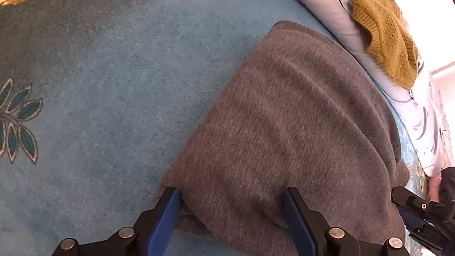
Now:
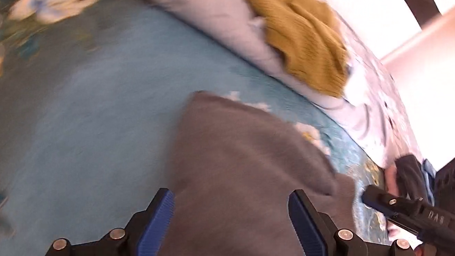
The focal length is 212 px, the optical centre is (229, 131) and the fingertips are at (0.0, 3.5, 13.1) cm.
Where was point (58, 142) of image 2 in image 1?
[126, 54]
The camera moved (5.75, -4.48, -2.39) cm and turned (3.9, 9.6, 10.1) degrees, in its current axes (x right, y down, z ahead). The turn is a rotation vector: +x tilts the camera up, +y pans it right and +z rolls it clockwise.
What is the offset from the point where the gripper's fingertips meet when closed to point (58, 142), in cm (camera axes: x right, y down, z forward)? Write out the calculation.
Match in image 1: (126, 54)
Lens distortion: too large to triangulate
Depth by eye: about 15.8 cm
Right of the camera: about -16.8 cm
Down from the camera: about 1.0 cm
Offset = (right, down, depth) - fingertips = (-16.8, 1.0, 15.8) - (0.0, 3.5, 13.1) = (-16.8, -2.5, 2.7) cm
Between the fingers? no
